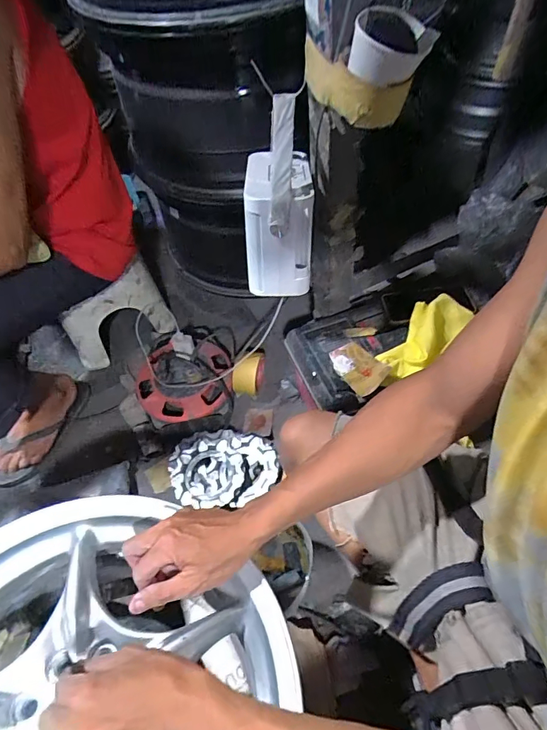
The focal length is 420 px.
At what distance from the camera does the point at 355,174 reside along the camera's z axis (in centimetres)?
59.6

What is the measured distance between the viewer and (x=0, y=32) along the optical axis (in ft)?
1.49

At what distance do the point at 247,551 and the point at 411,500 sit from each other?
20.8 centimetres

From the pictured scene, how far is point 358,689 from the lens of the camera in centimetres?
60.2

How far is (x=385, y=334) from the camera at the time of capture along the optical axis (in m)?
0.76

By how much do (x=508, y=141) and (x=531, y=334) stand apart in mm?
1145

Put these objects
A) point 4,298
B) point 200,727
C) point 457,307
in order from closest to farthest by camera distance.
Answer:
point 200,727, point 4,298, point 457,307

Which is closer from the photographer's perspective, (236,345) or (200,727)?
(200,727)

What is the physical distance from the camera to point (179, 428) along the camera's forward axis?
852mm

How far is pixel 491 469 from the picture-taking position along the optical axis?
0.33 metres

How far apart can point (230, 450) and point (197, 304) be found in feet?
1.43

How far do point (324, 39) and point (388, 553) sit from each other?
0.61 metres

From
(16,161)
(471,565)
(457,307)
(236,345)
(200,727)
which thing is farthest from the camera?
(236,345)

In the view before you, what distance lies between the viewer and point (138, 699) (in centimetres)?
33.2

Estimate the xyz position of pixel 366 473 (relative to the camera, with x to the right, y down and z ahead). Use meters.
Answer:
(0.095, 0.111, 0.426)

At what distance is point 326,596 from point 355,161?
2.247ft

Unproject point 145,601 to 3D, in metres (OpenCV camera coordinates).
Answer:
(-0.128, 0.237, 0.417)

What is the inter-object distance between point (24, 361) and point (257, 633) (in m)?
0.88

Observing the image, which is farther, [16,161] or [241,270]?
[241,270]

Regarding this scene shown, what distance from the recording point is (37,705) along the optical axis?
0.40 metres

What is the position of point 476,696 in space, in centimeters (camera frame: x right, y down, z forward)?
(17.3, 28.2, 35.4)

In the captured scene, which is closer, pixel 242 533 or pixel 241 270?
pixel 242 533

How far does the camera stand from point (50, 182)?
24.90 inches
